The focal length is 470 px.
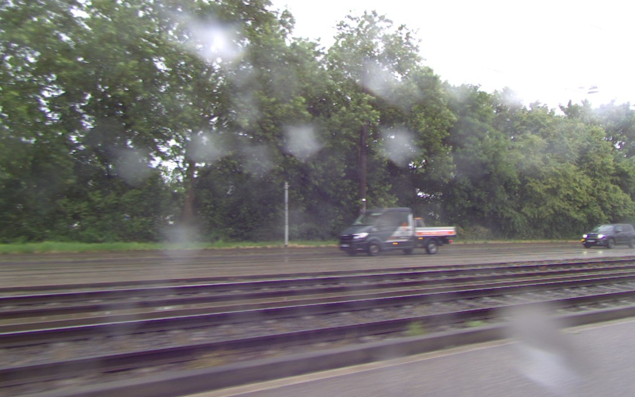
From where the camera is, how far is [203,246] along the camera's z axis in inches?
942

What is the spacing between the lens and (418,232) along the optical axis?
2349 cm

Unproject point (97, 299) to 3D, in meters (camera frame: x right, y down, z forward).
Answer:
(-4.01, 1.78, 8.54)

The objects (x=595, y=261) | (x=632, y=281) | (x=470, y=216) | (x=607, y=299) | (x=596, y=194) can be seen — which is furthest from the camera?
(x=596, y=194)

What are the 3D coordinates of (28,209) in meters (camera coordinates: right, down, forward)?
(-15.31, 0.55, 24.91)

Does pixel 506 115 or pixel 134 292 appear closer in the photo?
pixel 134 292

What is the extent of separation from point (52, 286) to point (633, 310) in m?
10.2

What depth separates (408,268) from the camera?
13.1 meters

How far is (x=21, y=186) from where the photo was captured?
84.6ft

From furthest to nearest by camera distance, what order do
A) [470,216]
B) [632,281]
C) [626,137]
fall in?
[626,137] → [470,216] → [632,281]

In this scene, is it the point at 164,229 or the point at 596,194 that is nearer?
the point at 164,229

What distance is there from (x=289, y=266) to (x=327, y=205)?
17580 millimetres

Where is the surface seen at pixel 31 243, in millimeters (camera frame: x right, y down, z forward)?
(-12657, 1918, 20768)

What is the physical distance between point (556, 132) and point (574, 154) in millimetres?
2558

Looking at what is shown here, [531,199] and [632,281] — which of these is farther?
[531,199]

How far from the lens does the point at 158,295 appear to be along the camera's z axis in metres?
9.01

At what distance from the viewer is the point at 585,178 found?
135ft

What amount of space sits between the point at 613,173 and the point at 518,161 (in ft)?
42.3

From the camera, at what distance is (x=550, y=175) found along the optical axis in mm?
38300

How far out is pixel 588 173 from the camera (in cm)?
4220

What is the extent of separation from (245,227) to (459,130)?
15936 mm

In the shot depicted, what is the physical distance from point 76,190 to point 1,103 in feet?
32.0

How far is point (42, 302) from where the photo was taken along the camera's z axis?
7938mm
